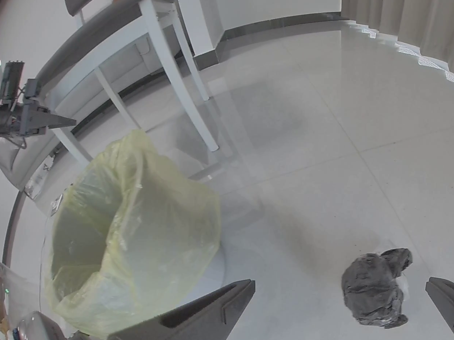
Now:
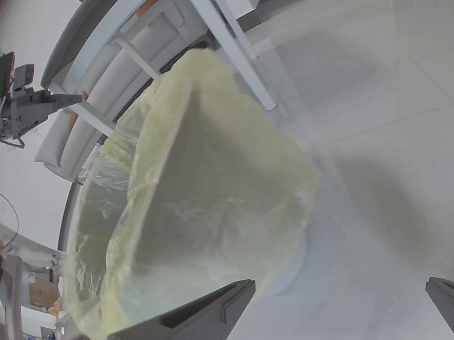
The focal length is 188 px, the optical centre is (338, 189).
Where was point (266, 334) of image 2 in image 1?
out of view
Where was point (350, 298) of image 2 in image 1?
[311, 307]
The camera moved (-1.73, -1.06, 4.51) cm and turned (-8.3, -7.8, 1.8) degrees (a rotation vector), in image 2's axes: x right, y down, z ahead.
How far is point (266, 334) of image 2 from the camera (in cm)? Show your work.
Same point in image 1: out of view, so can't triangulate
Depth by eye ≈ 24.5 cm
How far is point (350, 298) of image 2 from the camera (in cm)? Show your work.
Same point in image 1: (311, 307)
Lens distortion: too large to triangulate
Depth by eye ≈ 25.8 cm
